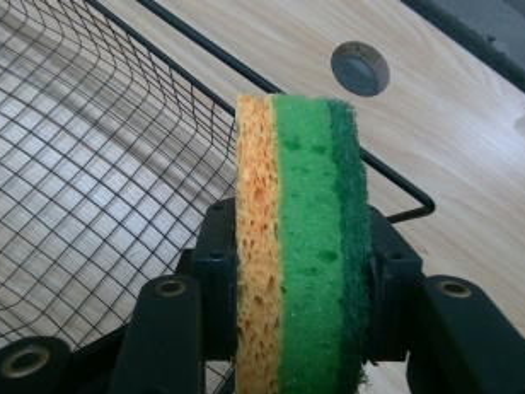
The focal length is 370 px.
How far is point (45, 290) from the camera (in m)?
0.204
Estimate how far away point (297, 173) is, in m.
0.079
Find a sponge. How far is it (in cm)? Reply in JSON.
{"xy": [300, 232], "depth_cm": 7.6}
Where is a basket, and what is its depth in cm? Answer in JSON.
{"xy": [55, 197], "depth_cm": 21.8}
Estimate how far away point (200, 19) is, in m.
0.270
